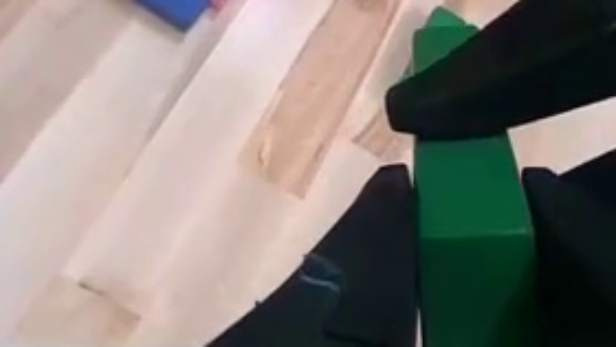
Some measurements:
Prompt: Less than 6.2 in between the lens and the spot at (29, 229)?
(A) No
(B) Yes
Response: A

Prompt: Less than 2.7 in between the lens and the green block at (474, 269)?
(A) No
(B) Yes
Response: A

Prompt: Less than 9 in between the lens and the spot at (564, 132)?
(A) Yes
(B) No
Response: B

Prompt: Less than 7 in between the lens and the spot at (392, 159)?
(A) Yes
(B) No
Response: B

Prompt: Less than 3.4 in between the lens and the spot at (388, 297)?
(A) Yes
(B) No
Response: A

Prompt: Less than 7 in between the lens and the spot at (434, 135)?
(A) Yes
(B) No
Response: A

